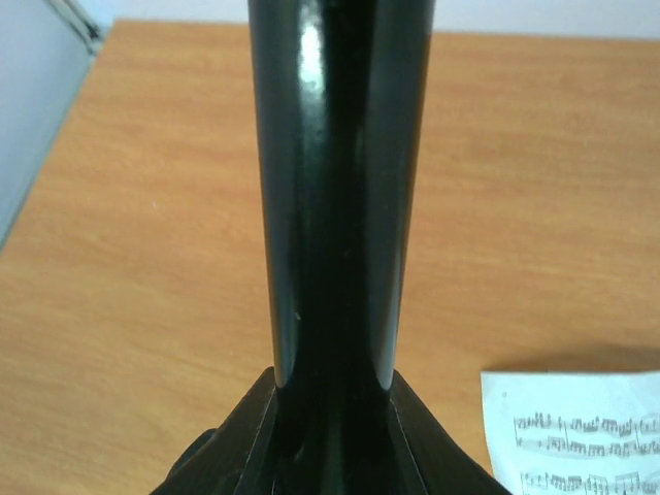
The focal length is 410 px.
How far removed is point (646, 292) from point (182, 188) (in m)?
0.53

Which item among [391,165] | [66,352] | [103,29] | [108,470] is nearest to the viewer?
[391,165]

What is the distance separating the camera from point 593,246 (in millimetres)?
414

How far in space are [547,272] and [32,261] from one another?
2.035 feet

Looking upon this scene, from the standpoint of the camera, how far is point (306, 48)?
2.06 inches

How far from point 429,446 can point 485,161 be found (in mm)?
457

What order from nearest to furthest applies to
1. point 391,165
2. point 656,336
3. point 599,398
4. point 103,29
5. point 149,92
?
point 391,165 → point 599,398 → point 656,336 → point 149,92 → point 103,29

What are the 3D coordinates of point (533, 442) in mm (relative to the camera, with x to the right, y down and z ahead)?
(183, 175, 355)

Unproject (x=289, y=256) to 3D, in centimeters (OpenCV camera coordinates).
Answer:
(-0.6, 0.2, 6.6)

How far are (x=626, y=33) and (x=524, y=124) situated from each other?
0.17 m

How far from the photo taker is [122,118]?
58.0cm

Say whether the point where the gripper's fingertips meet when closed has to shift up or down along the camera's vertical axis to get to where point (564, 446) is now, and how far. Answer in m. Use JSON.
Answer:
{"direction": "down", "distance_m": 0.139}

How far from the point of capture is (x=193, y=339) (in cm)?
45.3

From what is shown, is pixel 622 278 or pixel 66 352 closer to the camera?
pixel 622 278

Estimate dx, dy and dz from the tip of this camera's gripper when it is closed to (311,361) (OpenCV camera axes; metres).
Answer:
(-0.003, -0.013, -0.023)

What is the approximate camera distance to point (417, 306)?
1.393 feet

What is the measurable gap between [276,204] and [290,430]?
0.05 m

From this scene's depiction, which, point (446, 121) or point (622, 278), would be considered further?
point (446, 121)

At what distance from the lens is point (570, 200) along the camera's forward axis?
0.43 m

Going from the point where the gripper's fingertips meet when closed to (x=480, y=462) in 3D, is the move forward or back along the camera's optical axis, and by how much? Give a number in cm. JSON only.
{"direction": "forward", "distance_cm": 27.3}

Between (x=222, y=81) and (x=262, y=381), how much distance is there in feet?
1.86

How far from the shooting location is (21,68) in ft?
1.96

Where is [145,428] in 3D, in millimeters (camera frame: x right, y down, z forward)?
(-193, 196, 429)

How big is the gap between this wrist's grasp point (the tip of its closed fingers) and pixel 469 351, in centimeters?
34.5

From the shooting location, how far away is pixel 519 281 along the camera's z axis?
41.6 cm

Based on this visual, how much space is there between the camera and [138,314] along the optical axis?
0.47 metres
